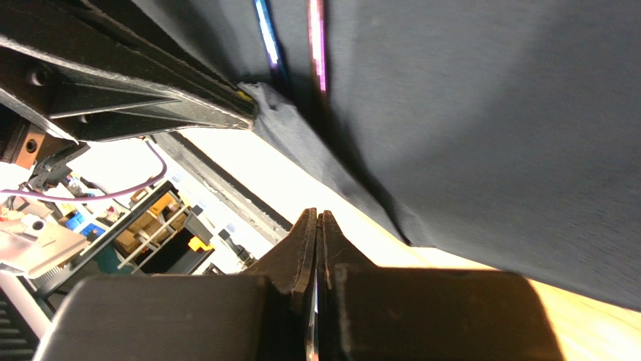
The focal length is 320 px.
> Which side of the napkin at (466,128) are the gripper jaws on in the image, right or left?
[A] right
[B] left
B
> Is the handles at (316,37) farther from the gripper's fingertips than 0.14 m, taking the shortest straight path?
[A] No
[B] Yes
A
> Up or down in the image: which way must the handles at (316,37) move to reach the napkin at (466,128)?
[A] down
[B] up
A
